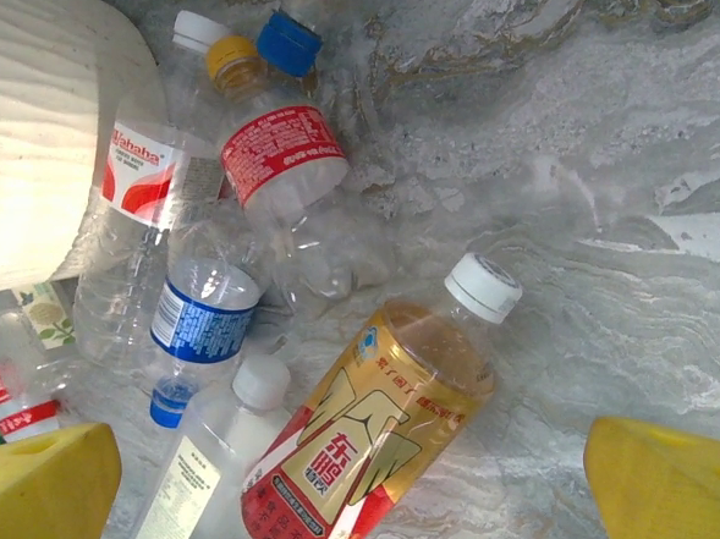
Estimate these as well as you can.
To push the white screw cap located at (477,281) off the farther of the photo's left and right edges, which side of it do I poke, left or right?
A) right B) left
A)
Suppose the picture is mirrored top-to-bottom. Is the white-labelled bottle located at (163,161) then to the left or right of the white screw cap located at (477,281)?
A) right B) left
B)
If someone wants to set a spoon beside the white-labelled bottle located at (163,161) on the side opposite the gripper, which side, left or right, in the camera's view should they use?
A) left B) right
A)
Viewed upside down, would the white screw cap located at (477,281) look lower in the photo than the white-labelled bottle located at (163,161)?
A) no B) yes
A)
